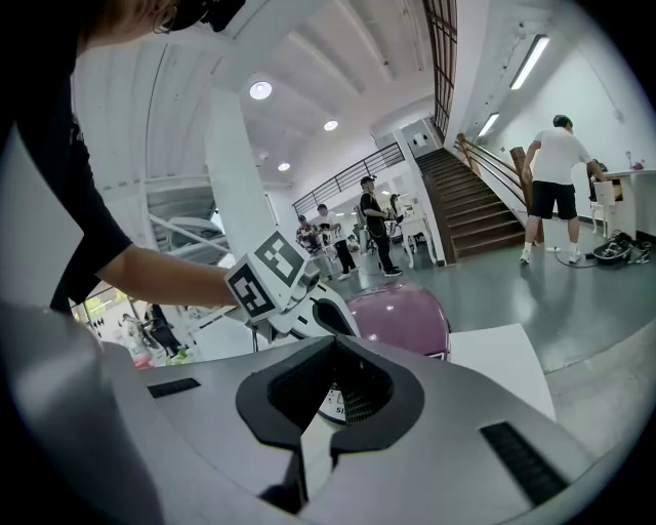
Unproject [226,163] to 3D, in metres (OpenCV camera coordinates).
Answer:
(-0.648, -0.577, 0.716)

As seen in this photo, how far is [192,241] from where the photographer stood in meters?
0.730

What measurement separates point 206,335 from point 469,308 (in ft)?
9.301

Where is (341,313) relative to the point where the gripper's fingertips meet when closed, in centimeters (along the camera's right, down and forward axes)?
(1.6, 2.3, 11.1)

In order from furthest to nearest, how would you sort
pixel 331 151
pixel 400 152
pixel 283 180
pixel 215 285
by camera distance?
pixel 283 180, pixel 331 151, pixel 400 152, pixel 215 285

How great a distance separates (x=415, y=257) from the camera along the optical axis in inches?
109.40

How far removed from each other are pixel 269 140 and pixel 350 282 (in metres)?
6.617

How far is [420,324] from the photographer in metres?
0.214

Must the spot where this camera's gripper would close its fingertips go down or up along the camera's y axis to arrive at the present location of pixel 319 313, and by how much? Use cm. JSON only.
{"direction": "down", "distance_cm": 2.3}

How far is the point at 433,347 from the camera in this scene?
0.175 metres

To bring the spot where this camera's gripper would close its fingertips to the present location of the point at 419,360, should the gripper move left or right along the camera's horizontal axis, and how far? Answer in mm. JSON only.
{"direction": "right", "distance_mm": 55}

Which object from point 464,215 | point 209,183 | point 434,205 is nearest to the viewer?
point 209,183

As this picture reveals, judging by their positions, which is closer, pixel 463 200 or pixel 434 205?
pixel 434 205

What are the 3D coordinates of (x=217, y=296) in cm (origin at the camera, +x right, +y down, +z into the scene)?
(-16.5, 5.1, 18.4)

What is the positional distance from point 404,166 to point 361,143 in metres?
2.221

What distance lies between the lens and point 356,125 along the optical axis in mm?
5380

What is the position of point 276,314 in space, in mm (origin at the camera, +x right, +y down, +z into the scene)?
(-63, 57, 155)

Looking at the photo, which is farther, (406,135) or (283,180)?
(283,180)

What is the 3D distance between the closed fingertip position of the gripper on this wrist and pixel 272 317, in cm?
7.5

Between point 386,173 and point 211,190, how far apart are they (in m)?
6.079

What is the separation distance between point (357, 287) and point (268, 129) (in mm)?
6534

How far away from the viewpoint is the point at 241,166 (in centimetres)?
78.2

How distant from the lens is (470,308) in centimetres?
101.9

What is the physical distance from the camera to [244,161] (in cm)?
79.6

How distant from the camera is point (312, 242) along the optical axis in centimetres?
352.8

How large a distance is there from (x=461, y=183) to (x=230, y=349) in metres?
4.754

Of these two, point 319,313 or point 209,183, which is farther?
point 209,183
